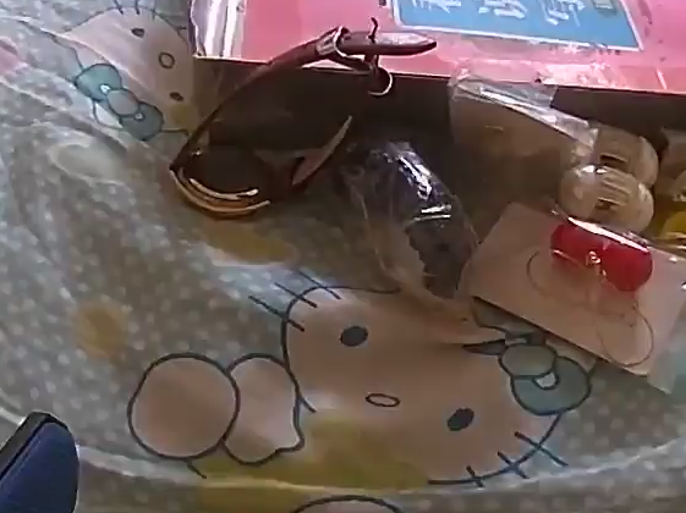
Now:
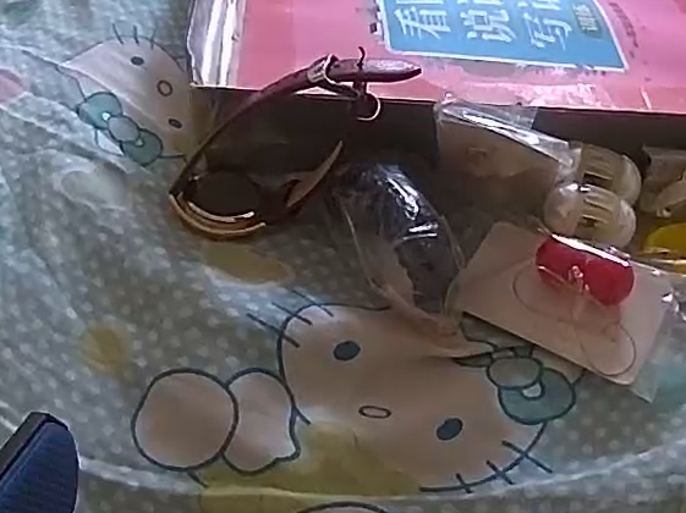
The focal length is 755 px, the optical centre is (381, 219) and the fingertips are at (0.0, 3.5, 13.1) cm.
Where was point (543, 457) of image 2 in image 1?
[557, 449]
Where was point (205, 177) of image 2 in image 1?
[207, 152]
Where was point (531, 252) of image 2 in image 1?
[546, 235]
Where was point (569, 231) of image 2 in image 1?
[585, 214]
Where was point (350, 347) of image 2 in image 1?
[357, 332]
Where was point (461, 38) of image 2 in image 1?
[473, 13]
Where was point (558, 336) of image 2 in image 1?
[573, 323]
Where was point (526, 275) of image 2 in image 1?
[541, 259]
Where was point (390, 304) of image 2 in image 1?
[400, 287]
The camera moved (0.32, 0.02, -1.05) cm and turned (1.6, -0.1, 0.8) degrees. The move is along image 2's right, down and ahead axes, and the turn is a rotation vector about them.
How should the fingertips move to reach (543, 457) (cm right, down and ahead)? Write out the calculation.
Match in image 1: (557, 449)
Lens distortion: significant, but it mostly cancels in the depth
Corrected for the turn = (557, 449) rotated by (-1.6, 0.1, -0.8) degrees = (563, 470)
Parallax in x = 563 − 543 = 20 px
Pixels from centre = 563 − 381 = 182 px
Depth = (focal length × move right − pixels from centre × move ahead) ÷ parallax = (755 × 0.32 − 182 × (-1.05)) ÷ 20 = (241.6 − (-191.1)) ÷ 20 = 432.7 ÷ 20 = 21.6 cm
Right of the camera ≈ 4.9 cm
Down from the camera ≈ 7.2 cm
Offset = (right, down, depth) − fingertips = (4.9, 7.2, 21.6) − (0.0, 3.5, 13.1) = (4.9, 3.7, 8.5) cm
Between the fingers? no
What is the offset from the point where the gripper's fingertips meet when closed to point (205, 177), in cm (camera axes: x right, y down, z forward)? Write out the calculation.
Match in image 1: (207, 152)
Lens distortion: small
Corrected for the turn = (207, 152) rotated by (-1.6, 0.1, -0.8) degrees = (208, 176)
Parallax in x = 208 − 205 = 3 px, too small to triangulate
Depth by eye ≈ 27.5 cm
Right of the camera = (x − centre x) × depth ÷ focal length = (205 − 381) × 27.5 ÷ 755 = -6.4 cm
Down from the camera = (y − centre y) × depth ÷ focal length = (177 − 219) × 27.5 ÷ 755 = -1.5 cm
Offset = (right, down, depth) − fingertips = (-6.4, -1.5, 27.5) − (0.0, 3.5, 13.1) = (-6.4, -5.0, 14.4) cm
Between the fingers? no
